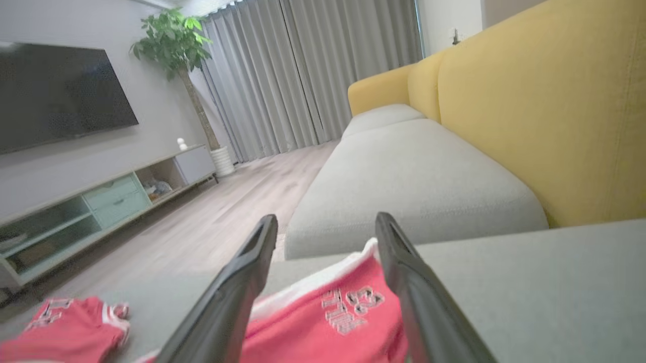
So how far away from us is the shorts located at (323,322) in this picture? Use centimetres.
About 24.0 cm.
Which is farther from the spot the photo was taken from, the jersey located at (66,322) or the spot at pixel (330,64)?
The more distant is the spot at pixel (330,64).
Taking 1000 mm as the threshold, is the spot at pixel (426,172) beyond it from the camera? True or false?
False.
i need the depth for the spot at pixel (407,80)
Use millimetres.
The spot at pixel (407,80) sits about 2352 mm away.
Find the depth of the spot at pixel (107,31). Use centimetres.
Approximately 232.2 cm.
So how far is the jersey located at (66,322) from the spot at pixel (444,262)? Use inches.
Roughly 20.8 in in a straight line.
